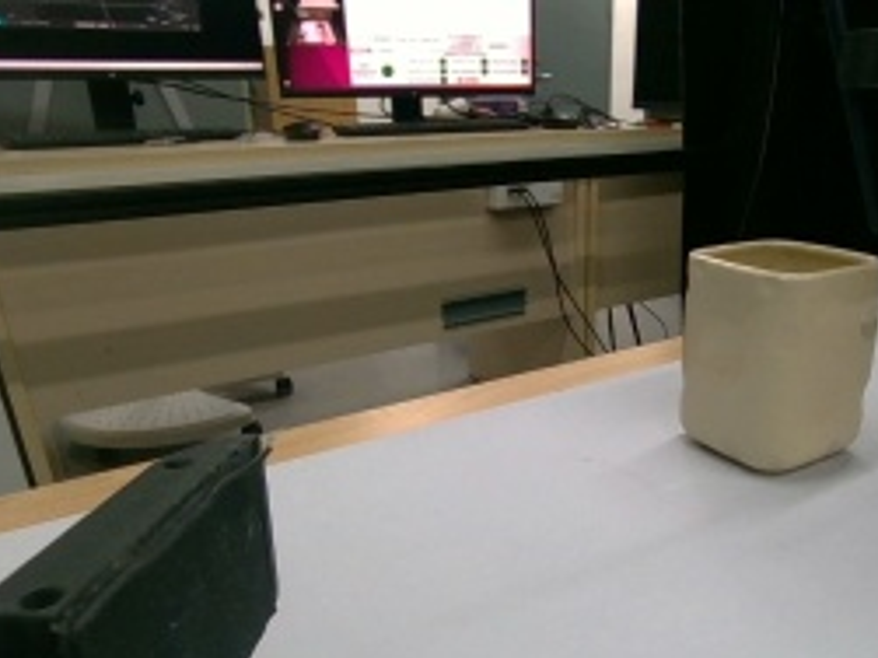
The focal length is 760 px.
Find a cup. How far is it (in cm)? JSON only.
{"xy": [781, 295], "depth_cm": 35.7}
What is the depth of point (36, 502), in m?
0.427
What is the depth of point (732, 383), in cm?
39.2
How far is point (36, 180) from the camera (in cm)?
111.5
